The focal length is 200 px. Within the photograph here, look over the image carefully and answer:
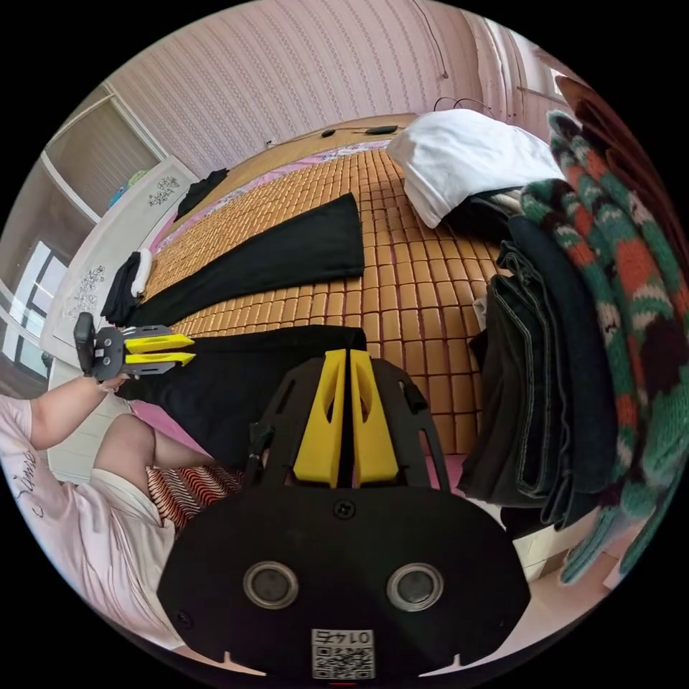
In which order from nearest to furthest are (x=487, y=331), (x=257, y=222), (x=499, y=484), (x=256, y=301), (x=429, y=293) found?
1. (x=499, y=484)
2. (x=487, y=331)
3. (x=429, y=293)
4. (x=256, y=301)
5. (x=257, y=222)

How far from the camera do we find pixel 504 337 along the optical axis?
0.113 metres

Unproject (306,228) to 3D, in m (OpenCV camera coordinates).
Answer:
(-0.069, -0.214, 0.312)

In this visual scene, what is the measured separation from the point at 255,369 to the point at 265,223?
0.346 metres

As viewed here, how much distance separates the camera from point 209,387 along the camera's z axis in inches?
9.90

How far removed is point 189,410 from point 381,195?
0.490 meters

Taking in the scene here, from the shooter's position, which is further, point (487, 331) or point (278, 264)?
point (278, 264)

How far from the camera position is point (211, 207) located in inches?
25.38

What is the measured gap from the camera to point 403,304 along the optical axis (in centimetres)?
20.8

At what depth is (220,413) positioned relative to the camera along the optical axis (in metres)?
0.231

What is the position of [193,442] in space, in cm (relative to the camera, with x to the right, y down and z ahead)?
(-25.6, 15.3, 25.8)

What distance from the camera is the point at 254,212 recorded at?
1.401 ft

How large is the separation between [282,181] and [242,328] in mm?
540

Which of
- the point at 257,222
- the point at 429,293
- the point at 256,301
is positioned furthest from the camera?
the point at 257,222

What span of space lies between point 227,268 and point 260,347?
9.03 inches

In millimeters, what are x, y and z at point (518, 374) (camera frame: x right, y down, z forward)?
(103, 14, 93)

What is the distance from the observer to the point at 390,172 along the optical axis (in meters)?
0.330

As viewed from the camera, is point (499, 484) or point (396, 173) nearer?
point (499, 484)

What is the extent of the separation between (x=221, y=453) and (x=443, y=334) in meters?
0.301

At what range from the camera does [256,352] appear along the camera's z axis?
0.243 m

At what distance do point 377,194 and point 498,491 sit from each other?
0.441 m

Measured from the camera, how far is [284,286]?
0.272 metres

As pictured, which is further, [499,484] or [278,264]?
[278,264]
